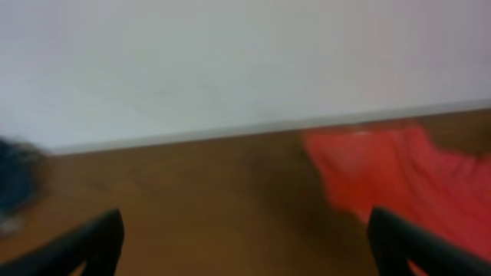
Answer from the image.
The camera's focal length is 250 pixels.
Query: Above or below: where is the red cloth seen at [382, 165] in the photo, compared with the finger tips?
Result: above
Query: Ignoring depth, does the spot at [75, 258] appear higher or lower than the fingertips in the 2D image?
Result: lower
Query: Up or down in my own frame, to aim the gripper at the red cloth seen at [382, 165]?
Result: down
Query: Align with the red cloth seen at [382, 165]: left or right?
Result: right
